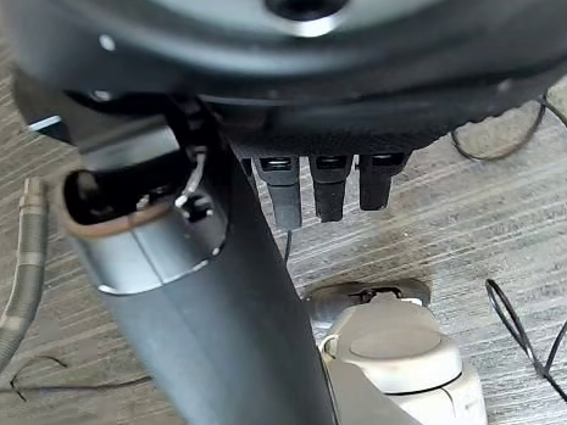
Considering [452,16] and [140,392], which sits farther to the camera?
[140,392]

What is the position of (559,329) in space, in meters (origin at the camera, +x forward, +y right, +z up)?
(0.477, 0.373, -0.158)

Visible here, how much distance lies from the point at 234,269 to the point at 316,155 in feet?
0.13

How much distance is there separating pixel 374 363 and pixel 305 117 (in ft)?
0.76

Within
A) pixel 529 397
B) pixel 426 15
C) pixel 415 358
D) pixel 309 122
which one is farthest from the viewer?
pixel 529 397

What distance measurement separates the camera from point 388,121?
0.224ft

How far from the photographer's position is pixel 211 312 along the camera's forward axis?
68 mm

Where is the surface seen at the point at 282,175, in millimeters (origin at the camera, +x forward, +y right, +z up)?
(140, 0, 13)

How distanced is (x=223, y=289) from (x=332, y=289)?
491 mm

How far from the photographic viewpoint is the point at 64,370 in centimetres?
66.7

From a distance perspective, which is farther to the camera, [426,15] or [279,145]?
[279,145]

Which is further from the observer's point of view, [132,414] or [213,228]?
[132,414]

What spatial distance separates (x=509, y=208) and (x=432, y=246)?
0.11m

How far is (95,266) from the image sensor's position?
0.06 meters

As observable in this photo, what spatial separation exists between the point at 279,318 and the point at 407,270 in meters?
0.49

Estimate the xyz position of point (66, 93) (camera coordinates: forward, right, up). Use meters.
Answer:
(0.063, -0.035, 0.019)

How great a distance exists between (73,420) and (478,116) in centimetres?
83.3

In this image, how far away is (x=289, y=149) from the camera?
0.09 m

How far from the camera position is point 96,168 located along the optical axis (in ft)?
0.21

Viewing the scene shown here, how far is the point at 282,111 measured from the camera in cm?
6.8

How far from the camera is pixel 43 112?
6.4 cm

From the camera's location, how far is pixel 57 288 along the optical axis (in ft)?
2.21

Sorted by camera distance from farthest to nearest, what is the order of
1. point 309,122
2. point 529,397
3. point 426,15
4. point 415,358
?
point 529,397, point 415,358, point 309,122, point 426,15
